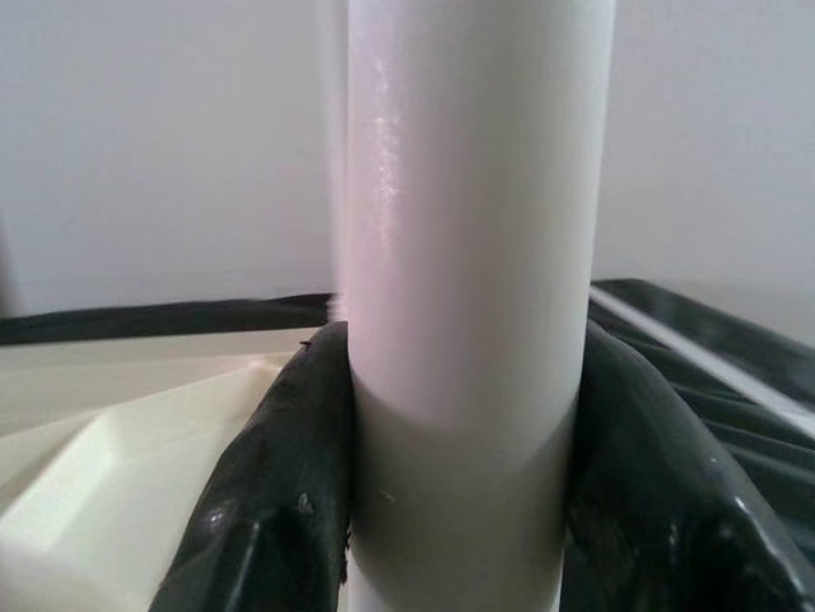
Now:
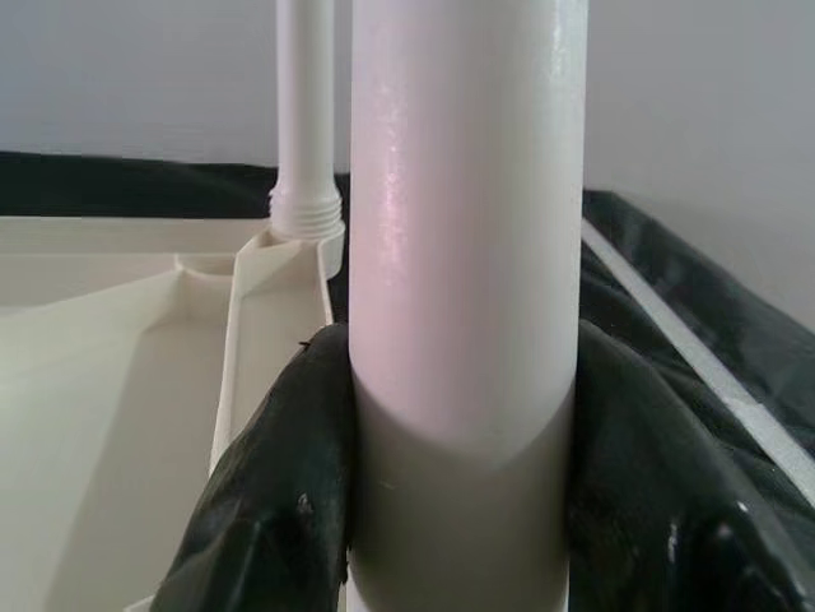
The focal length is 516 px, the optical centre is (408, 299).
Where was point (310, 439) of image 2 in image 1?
on the gripper
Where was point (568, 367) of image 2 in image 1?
on the gripper
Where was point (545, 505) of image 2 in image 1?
on the gripper
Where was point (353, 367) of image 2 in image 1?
on the gripper
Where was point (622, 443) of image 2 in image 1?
on the gripper
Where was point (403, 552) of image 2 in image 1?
on the gripper
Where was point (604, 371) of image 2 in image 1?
on the gripper
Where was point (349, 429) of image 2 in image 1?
on the gripper
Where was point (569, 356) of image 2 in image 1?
on the gripper
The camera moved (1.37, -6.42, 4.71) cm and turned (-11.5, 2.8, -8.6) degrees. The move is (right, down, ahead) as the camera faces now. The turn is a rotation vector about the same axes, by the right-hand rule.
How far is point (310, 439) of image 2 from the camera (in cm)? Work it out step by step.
Same point in image 1: it moves with the camera, so can't triangulate
Depth ≈ 6.1 cm
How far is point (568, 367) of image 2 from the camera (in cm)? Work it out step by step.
Same point in image 1: it moves with the camera, so can't triangulate
Depth ≈ 6.9 cm
